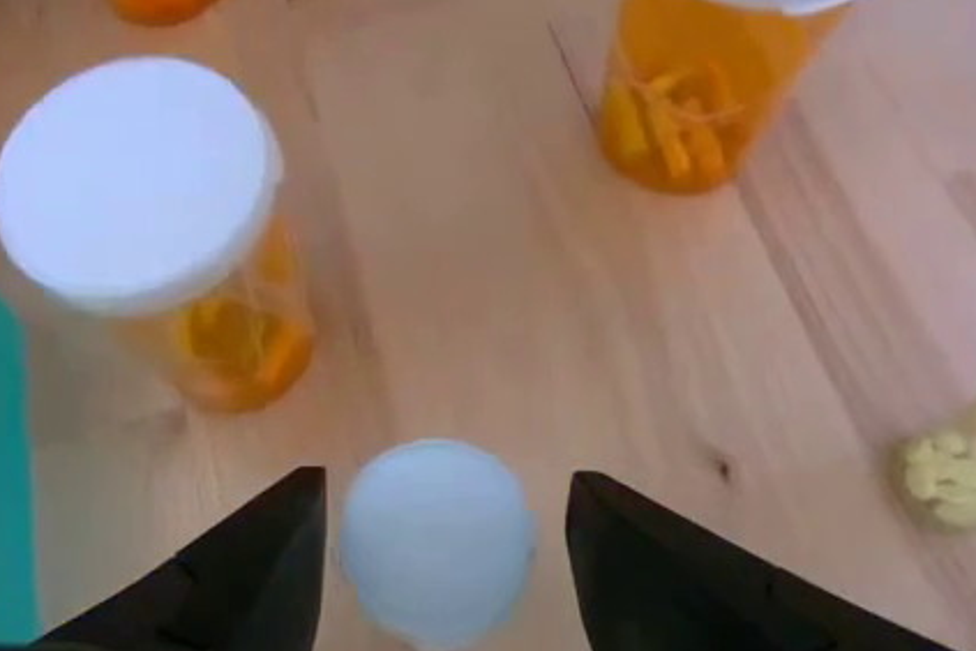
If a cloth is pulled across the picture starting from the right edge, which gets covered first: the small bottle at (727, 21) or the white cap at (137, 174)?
the small bottle
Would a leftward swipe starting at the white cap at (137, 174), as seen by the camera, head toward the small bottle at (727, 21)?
no
